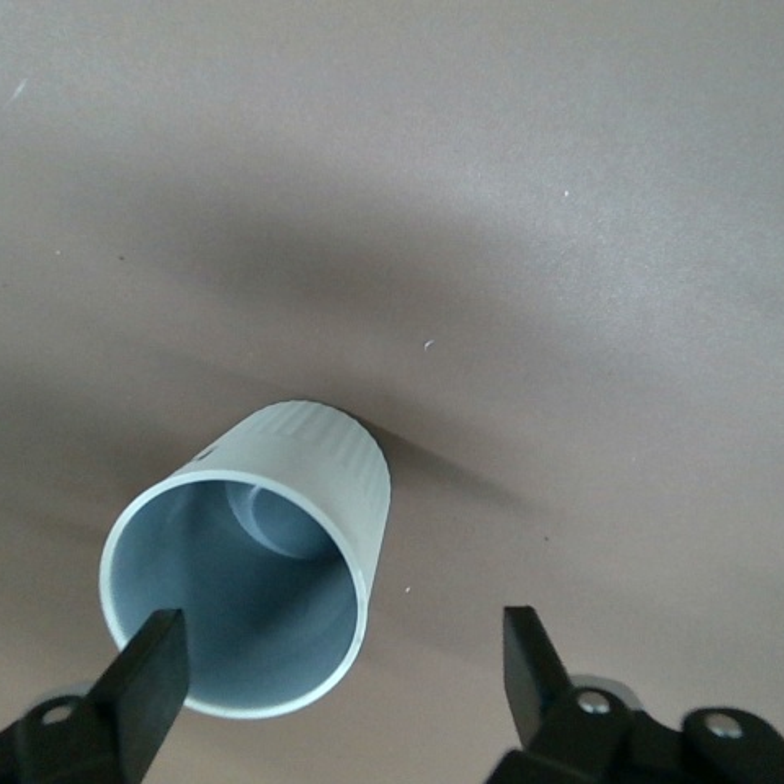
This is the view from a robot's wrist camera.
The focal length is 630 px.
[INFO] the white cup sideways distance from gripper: 2 inches left
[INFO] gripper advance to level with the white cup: 5 inches
